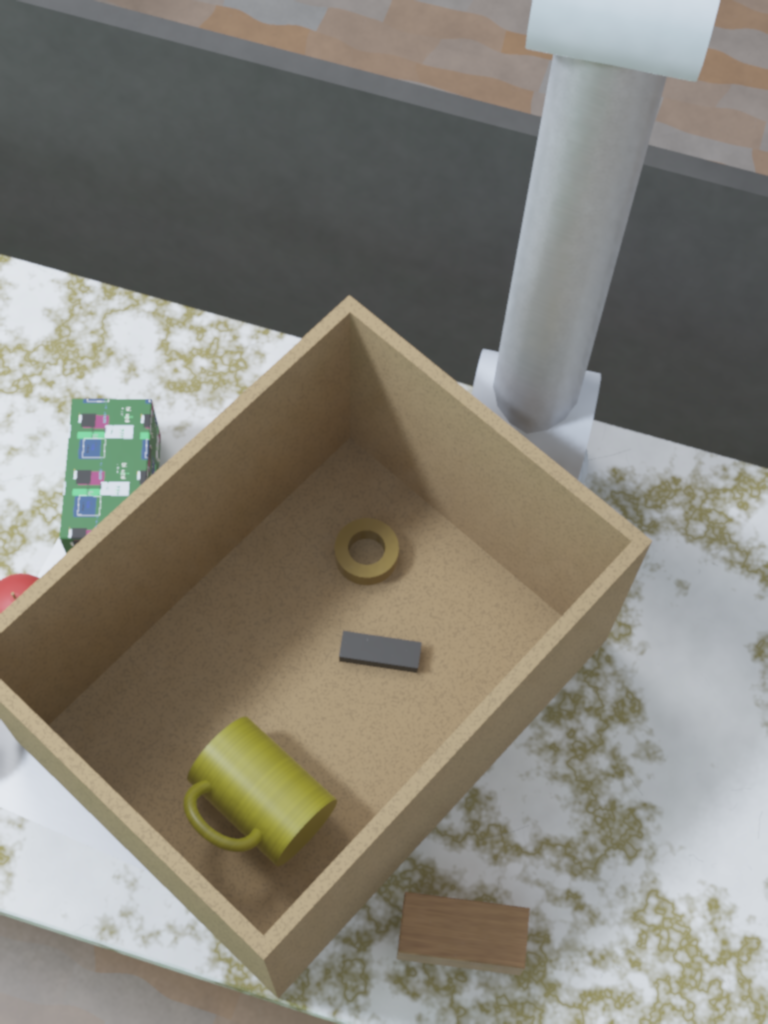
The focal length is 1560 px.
**Question:** What's the distance to the surface at [398, 511] from the camera position? Answer in a sentence.
**Answer:** That's 4.5 feet.

**Question:** What's the distance to the box at [105, 460] from the camera position? Answer in a sentence.
**Answer:** That's 4.3 feet.

**Question:** What's the distance to the block at [380, 651] from the camera position? Answer in a sentence.
**Answer:** That's 4.3 feet.

